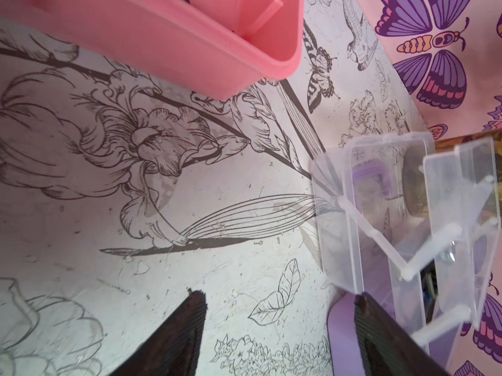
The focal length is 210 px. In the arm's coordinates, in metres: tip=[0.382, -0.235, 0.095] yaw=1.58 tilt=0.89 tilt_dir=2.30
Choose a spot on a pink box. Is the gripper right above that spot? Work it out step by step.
Pink box: at (159, 35)
Where the gripper would land: (207, 263)
Gap right in the image ≈ -0.047 m
Gap up in the image ≈ 0.111 m
Image right, in the arm's axes = (cos(yaw), sin(yaw)) = (cos(1.58), sin(1.58)) = (-0.009, 1.000)
Image up, in the arm's axes = (-sin(yaw), cos(yaw)) = (-1.000, -0.009)
Move = gap right × image right + gap up × image up = -0.047 × (-0.009, 1.000) + 0.111 × (-1.000, -0.009) = (-0.111, -0.048) m
Goal = tip + move = (0.382, -0.235) + (-0.111, -0.048) = (0.271, -0.283) m
Length of the move = √((-0.111)² + (-0.048)²) = 0.121 m
Lined up (within 0.02 m)? 0.121 ≥ 0.02, so no
